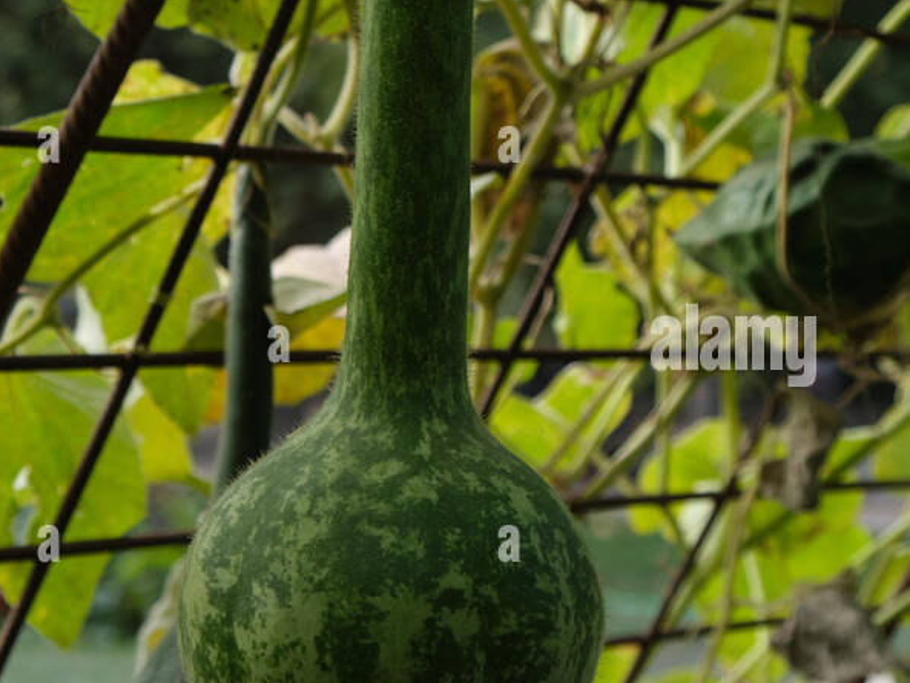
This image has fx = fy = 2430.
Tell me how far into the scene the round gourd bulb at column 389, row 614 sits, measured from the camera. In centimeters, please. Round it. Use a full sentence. From where the picture was taken, the round gourd bulb at column 389, row 614 is about 72 centimeters away.
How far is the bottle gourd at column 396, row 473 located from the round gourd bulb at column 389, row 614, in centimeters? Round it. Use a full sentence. The estimated distance from the round gourd bulb at column 389, row 614 to the bottle gourd at column 396, row 473 is 5 centimeters.
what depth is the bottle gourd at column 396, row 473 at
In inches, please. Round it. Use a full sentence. Along the camera's viewing axis, the bottle gourd at column 396, row 473 is 30 inches out.
